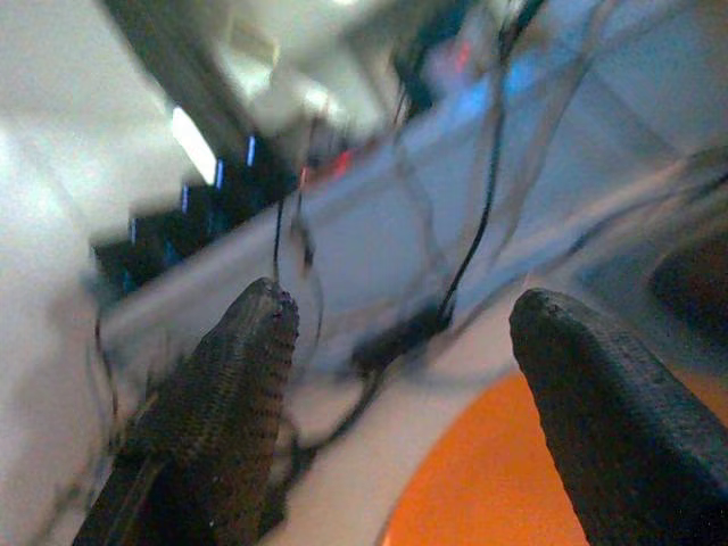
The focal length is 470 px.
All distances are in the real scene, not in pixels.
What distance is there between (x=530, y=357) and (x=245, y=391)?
5.9 centimetres

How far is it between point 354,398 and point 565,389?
48.6cm

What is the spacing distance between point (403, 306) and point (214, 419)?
0.568 m

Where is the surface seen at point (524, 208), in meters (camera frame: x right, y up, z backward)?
(0.198, 0.086, -0.581)

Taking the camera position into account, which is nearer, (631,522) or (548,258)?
(631,522)

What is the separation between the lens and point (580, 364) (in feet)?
0.247

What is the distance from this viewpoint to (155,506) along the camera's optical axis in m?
0.056

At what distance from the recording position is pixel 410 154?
0.570 m

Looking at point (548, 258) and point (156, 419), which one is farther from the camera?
point (548, 258)

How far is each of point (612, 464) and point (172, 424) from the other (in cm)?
6.2

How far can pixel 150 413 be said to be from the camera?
0.210 feet

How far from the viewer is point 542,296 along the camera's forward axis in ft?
0.315

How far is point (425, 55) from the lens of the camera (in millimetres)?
555

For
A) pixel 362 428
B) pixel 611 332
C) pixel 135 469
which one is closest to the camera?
pixel 135 469

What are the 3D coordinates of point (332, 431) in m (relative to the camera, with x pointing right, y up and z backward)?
(-0.038, -0.171, -0.509)

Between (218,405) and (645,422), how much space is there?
58mm

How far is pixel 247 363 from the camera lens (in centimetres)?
7.3

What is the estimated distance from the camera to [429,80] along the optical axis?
1.852ft

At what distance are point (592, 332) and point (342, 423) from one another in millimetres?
466

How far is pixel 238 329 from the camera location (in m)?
0.079

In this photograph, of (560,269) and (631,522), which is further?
(560,269)

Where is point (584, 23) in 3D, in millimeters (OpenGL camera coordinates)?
(236, 277, -498)

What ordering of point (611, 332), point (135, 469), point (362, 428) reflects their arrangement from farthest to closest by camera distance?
point (362, 428)
point (611, 332)
point (135, 469)
